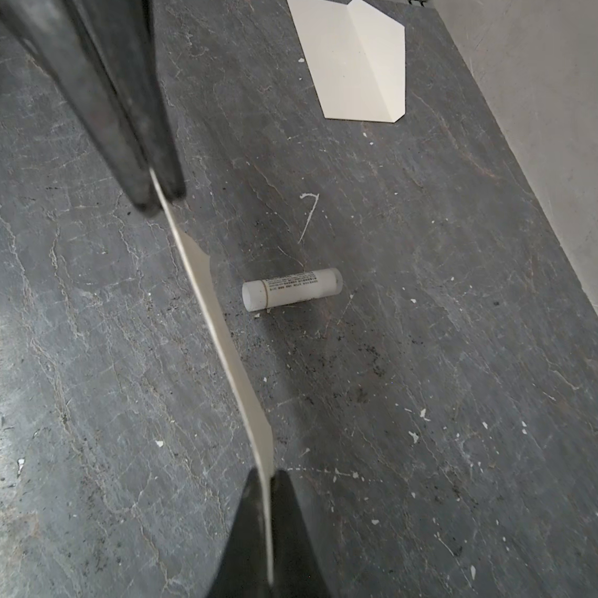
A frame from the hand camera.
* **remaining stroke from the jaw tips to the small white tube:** 24 centimeters.
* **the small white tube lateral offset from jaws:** 5 centimeters right.
